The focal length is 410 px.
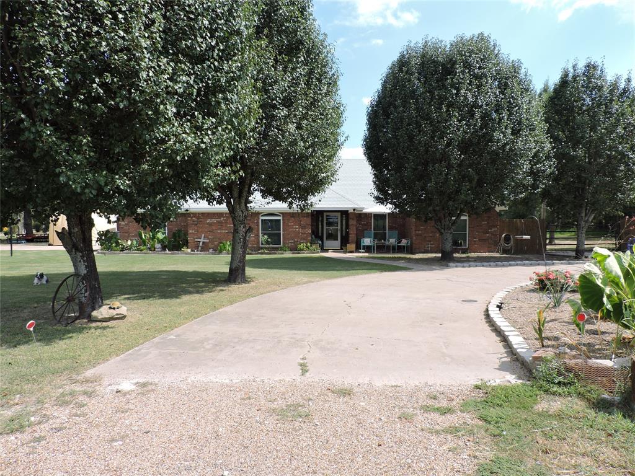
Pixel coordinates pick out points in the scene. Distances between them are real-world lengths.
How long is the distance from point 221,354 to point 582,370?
12.8 ft

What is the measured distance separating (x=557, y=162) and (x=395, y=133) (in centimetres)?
770

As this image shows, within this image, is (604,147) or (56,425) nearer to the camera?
(56,425)

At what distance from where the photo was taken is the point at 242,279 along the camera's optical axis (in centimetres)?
1151

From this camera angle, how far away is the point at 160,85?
5785mm

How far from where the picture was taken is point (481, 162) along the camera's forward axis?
15039 millimetres

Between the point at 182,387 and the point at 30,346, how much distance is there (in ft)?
9.21

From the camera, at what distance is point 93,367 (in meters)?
4.68

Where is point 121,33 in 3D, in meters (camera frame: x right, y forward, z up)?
(-2.54, 5.33, 2.64)

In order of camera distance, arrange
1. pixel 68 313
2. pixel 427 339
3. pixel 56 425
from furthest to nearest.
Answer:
pixel 68 313 > pixel 427 339 > pixel 56 425

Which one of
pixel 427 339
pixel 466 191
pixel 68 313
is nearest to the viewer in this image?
pixel 427 339

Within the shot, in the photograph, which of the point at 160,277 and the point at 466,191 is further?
the point at 466,191

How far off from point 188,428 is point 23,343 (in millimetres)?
3793

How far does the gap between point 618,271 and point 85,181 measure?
6.42m

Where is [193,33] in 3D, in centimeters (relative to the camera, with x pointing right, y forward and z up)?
(-203, 676, 334)

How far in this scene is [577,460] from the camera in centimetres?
276

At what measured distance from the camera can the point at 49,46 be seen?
498 centimetres

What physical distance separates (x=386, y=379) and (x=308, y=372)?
0.83 metres

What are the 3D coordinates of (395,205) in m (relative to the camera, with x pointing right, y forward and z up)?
(3.28, 17.38, 1.37)

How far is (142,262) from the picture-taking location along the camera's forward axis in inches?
707

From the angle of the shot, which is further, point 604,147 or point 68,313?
point 604,147

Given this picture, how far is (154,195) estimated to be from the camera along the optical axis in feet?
21.0

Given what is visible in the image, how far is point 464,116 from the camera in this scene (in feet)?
49.1
